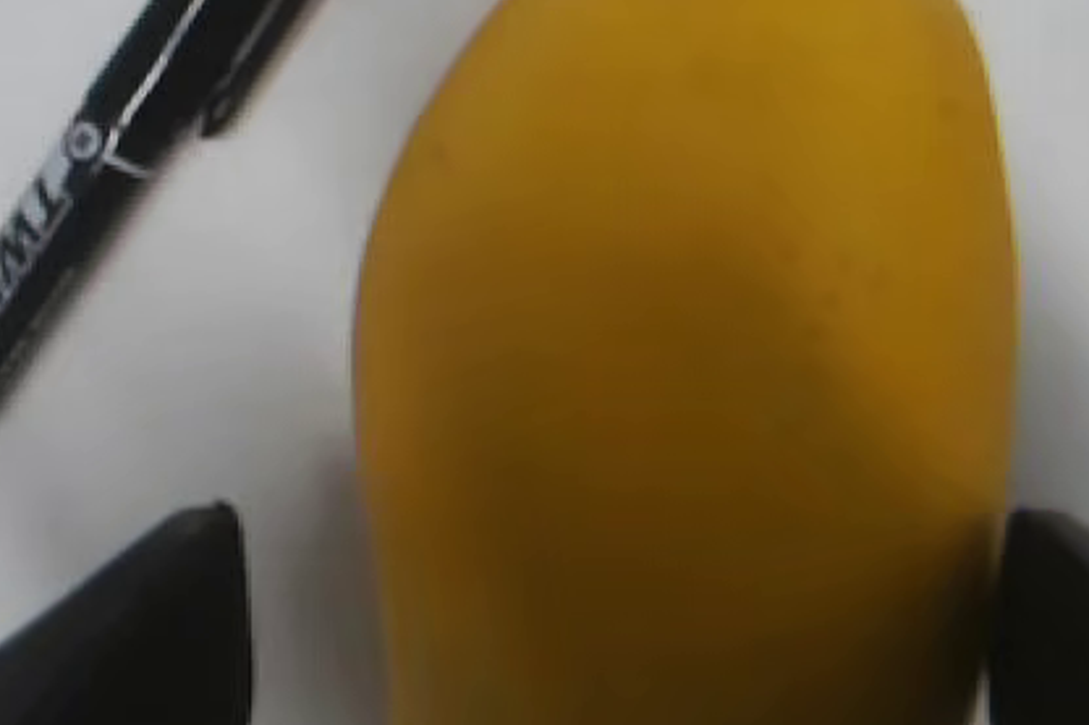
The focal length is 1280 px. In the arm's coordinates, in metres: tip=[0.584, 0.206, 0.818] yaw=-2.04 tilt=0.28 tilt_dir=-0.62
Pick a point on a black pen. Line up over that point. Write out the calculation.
Black pen: pixel (181, 74)
Going straight down, the gripper lands at: (613, 594)
Gap right in the image ~ -0.049 m
Gap up in the image ~ 0.049 m
Image right, in the arm's axes = (cos(yaw), sin(yaw)) = (cos(-2.04), sin(-2.04)) = (-0.452, -0.892)
Image up, in the arm's axes = (-sin(yaw), cos(yaw)) = (0.892, -0.452)
Move = gap right * image right + gap up * image up = -0.049 * (-0.452, -0.892) + 0.049 * (0.892, -0.452) = (0.066, 0.022) m
New position = tip + move = (0.584, 0.206) + (0.066, 0.022) = (0.650, 0.228) m
Distance to move = sqrt(0.066**2 + 0.022**2) = 0.070 m
Lined up to begin with (within 0.02 m)? 0.070 >= 0.02, so no
